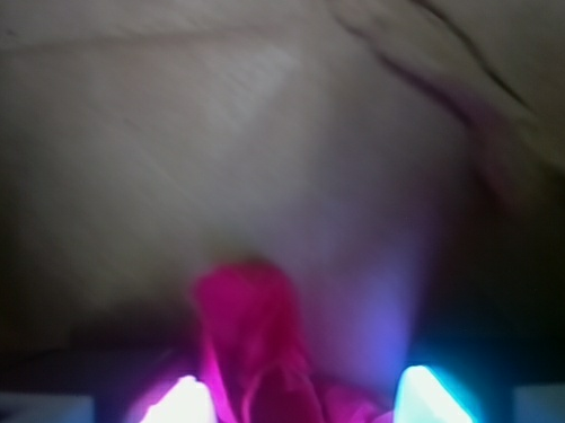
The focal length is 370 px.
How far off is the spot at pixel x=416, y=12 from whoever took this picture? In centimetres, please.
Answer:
4.5 cm.
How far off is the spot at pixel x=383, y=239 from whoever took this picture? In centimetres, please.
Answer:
5.1 cm.
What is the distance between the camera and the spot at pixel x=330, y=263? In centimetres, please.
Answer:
5.2 cm.
